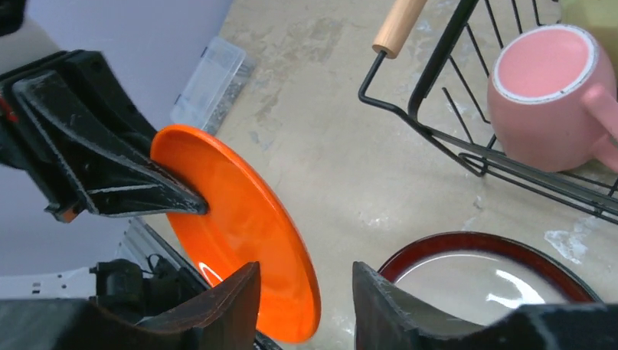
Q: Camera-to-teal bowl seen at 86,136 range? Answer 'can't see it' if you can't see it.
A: can't see it
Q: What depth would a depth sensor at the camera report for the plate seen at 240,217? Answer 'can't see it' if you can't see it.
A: About 8.3 in.
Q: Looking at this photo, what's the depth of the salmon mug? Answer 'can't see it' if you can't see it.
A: About 8.0 in.
